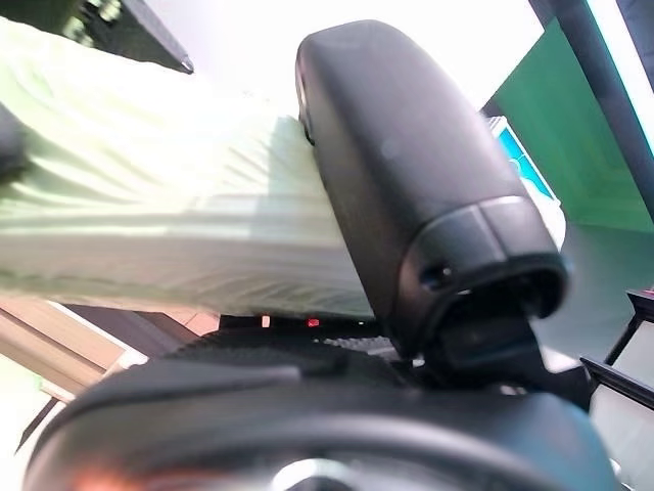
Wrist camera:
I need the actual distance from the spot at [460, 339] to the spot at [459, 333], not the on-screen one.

0.1 centimeters

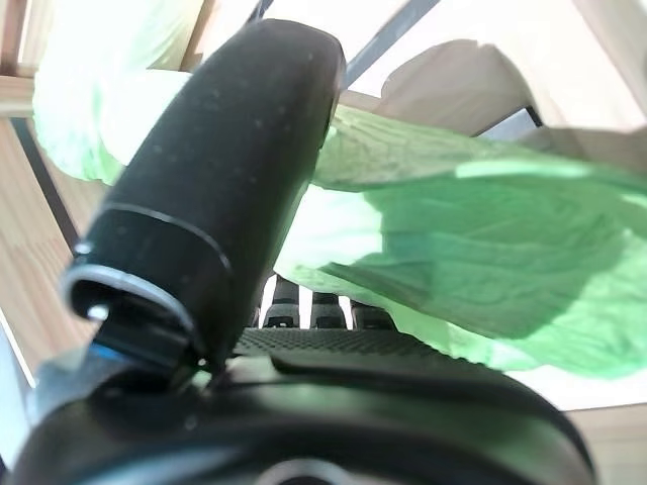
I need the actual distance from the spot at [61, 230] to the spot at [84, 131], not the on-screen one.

10.2 centimeters

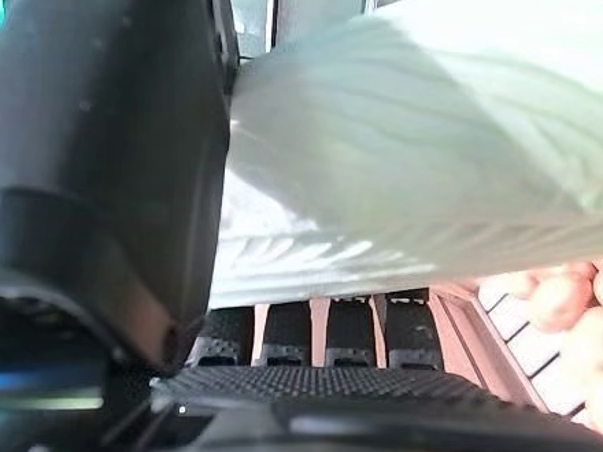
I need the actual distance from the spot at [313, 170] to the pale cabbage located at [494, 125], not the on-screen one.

4.0 centimeters

